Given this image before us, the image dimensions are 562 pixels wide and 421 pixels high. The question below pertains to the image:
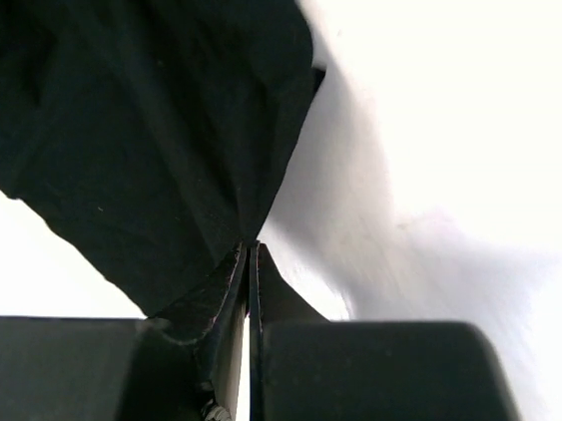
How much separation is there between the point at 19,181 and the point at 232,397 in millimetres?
336

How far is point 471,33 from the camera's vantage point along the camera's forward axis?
180mm

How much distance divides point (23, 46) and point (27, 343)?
37.2cm

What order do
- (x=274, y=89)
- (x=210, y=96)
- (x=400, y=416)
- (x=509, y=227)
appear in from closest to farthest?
(x=400, y=416)
(x=509, y=227)
(x=274, y=89)
(x=210, y=96)

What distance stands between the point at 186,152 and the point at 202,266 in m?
0.066

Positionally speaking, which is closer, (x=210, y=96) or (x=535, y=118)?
(x=535, y=118)

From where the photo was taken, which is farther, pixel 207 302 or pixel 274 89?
pixel 274 89

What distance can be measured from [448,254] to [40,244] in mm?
304

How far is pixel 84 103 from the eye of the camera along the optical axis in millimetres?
287

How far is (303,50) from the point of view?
0.601 feet

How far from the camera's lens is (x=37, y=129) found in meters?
0.311

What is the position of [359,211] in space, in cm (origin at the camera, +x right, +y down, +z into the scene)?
(3.8, 0.1, 19.3)

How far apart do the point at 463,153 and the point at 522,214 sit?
0.115 ft

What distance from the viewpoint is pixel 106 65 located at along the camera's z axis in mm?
277

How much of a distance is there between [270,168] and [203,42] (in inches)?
3.55

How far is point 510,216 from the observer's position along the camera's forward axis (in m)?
0.163

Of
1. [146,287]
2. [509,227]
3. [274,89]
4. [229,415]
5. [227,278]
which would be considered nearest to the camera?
[229,415]

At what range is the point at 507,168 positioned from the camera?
166 millimetres

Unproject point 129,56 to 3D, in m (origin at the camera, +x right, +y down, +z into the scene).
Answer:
(-0.098, -0.099, 0.247)

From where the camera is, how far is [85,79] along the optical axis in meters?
0.289

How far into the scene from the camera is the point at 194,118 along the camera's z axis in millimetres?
224

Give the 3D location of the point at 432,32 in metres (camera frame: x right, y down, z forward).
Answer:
(0.073, -0.085, 0.188)
